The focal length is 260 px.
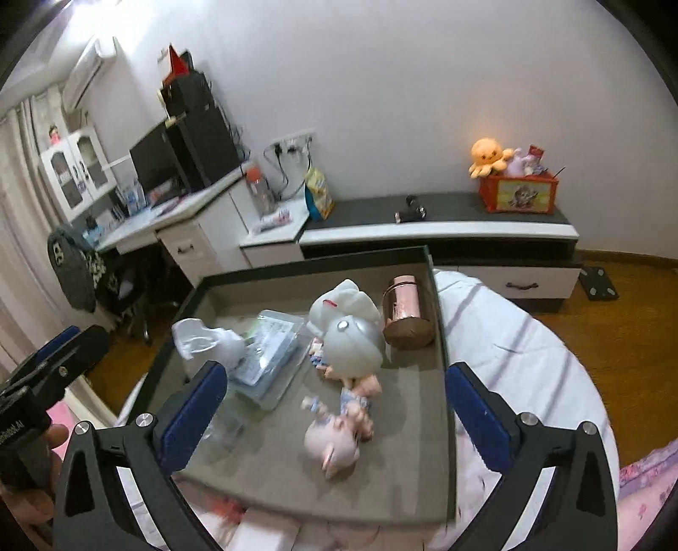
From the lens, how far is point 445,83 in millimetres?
748

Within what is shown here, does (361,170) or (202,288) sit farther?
(361,170)

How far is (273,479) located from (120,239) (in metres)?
1.587

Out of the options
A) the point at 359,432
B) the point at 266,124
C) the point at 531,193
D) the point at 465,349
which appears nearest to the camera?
the point at 359,432

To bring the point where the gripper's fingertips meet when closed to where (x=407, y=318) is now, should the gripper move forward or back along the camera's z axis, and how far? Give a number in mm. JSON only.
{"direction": "forward", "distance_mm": 74}

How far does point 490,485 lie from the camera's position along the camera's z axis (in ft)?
0.396

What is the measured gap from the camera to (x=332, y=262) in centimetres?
27.5

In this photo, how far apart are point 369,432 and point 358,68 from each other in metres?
1.211

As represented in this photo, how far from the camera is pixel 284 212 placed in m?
1.185

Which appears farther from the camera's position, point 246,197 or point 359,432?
point 246,197

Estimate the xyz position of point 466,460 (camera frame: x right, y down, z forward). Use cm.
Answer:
(9.6, 12.4, 14.2)

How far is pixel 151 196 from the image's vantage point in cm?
150.4

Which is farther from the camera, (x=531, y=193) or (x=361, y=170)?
(x=361, y=170)

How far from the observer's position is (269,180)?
127.9 centimetres

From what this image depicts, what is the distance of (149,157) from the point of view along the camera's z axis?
1132 mm

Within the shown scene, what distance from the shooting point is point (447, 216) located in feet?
3.084

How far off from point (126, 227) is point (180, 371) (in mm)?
1682

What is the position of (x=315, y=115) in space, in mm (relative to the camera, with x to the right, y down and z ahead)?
(-83, -797, 995)

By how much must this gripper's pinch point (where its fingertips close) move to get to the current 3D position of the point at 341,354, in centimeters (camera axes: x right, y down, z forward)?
(0.4, 0.7, 4.3)

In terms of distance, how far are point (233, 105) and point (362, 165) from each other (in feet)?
2.427

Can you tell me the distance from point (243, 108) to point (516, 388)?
1.438m

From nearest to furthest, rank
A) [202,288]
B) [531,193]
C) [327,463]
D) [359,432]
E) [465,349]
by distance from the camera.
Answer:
1. [327,463]
2. [359,432]
3. [465,349]
4. [202,288]
5. [531,193]

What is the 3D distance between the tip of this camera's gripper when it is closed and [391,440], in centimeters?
9.8

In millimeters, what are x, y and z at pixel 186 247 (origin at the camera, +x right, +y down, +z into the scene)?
(-653, -190, 1013)

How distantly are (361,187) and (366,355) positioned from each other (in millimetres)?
1177

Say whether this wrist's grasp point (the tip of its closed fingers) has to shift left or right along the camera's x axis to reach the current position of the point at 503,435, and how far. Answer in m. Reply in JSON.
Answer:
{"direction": "right", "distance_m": 0.050}

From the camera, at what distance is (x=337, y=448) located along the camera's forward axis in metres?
0.142
